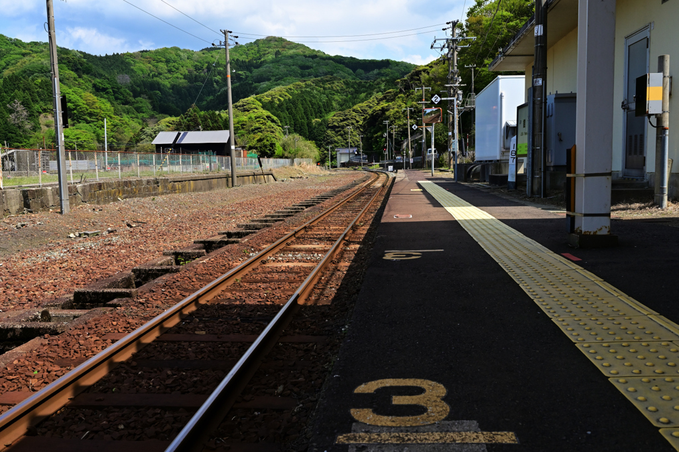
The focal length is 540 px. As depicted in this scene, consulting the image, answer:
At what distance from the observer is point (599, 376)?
353cm

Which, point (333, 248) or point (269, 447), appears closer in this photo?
point (269, 447)

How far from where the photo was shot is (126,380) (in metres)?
4.08

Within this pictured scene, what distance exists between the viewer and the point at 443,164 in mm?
65438

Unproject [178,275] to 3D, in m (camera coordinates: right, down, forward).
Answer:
(-2.27, 0.70, 7.55)

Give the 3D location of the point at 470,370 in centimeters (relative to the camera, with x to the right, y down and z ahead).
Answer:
(92, 101, 376)

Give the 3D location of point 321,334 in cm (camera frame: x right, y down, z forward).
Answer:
(-17, 102, 504)

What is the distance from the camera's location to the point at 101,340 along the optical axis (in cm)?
498

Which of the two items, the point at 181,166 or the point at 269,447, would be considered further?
the point at 181,166

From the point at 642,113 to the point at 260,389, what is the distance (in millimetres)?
11056

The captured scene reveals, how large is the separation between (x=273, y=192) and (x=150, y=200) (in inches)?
339

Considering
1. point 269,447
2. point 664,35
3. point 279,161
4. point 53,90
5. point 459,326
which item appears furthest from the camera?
point 279,161

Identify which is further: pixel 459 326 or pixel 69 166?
pixel 69 166

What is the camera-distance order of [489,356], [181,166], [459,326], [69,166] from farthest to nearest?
1. [181,166]
2. [69,166]
3. [459,326]
4. [489,356]

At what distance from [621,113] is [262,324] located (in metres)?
15.0

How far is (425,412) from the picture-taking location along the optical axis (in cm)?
315

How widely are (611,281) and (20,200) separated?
1571 centimetres

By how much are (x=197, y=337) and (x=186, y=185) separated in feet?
77.7

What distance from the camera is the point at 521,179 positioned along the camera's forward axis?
22078 mm

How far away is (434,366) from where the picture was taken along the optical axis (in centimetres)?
385

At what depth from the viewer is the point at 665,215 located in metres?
11.2

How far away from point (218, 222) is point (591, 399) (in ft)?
42.7

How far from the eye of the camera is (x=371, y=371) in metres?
3.81
